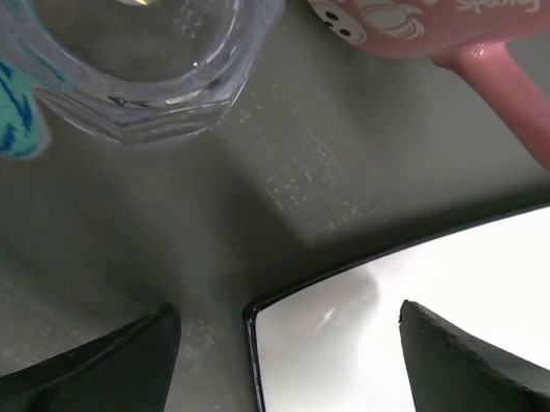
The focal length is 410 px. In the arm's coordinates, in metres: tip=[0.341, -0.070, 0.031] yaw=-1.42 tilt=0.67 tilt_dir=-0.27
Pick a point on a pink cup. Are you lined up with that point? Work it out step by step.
Pink cup: at (463, 34)
Going straight down, the gripper lands at: (288, 309)
Error right in the image ≈ 0.034 m
Error up in the image ≈ 0.086 m
Image right, in the arm's axes = (cos(yaw), sin(yaw)) = (cos(-1.42), sin(-1.42)) = (0.150, -0.989)
Image up, in the arm's axes = (-sin(yaw), cos(yaw)) = (0.989, 0.150)
Move = error right × image right + error up × image up = 0.034 × (0.150, -0.989) + 0.086 × (0.989, 0.150) = (0.090, -0.021) m
Target = tip + move = (0.341, -0.070) + (0.090, -0.021) = (0.431, -0.091) m
Length of the move = √(0.090² + (-0.021)²) = 0.092 m
Lined up (within 0.02 m)? 0.092 ≥ 0.02, so no
